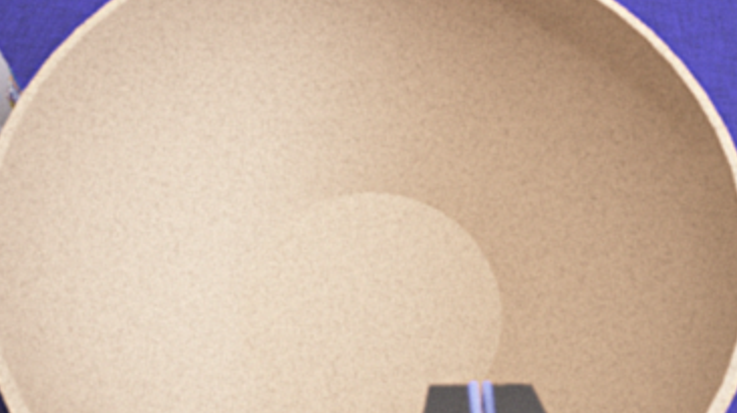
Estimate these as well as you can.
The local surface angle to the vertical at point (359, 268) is 90 deg.
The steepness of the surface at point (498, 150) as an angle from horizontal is 52 deg.
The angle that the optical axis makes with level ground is 60 deg.
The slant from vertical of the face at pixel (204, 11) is 10 deg.
